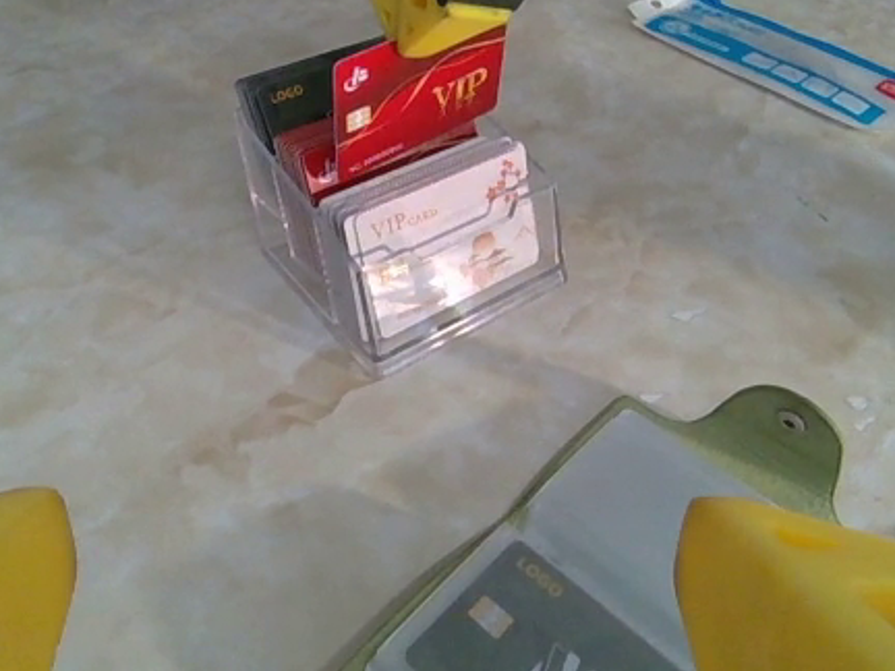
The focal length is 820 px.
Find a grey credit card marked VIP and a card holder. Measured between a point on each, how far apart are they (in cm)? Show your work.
Grey credit card marked VIP: pixel (527, 655), depth ~ 22.6 cm
Card holder: pixel (301, 241), depth ~ 34.4 cm
Gap across the image ~ 13.6 cm
Depth gap = 34.4 - 22.6 = 11.8 cm
Total distance = sqrt(gap across the image**2 + depth gap**2) = sqrt(13.6**2 + 11.8**2) = 18.0 cm
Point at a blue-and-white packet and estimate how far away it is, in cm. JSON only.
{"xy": [802, 67], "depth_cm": 50.9}
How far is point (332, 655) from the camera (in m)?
0.24
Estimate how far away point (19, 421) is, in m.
0.30
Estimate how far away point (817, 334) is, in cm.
34.5
